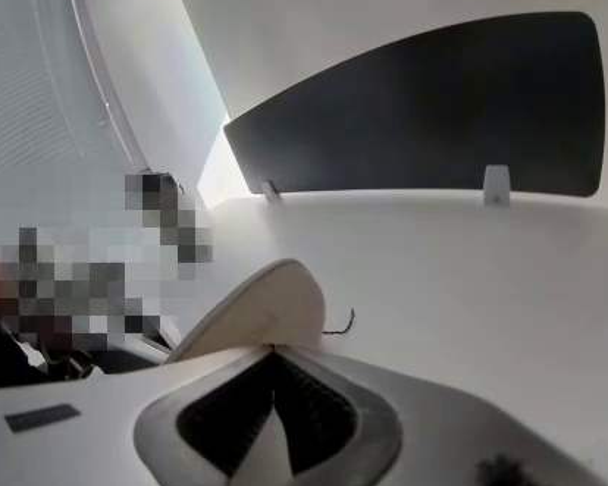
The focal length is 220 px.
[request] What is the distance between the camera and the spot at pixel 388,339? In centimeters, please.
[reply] 18.4 centimeters or so.
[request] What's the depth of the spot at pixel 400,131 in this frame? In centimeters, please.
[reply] That's 32.2 centimeters.
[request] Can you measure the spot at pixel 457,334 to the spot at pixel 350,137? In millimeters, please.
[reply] Somewhere around 347 millimeters.
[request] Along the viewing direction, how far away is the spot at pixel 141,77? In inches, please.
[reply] 21.7 inches, roughly.
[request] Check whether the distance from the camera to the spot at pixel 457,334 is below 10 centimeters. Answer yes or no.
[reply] No
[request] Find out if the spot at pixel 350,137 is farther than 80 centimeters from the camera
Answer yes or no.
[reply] No
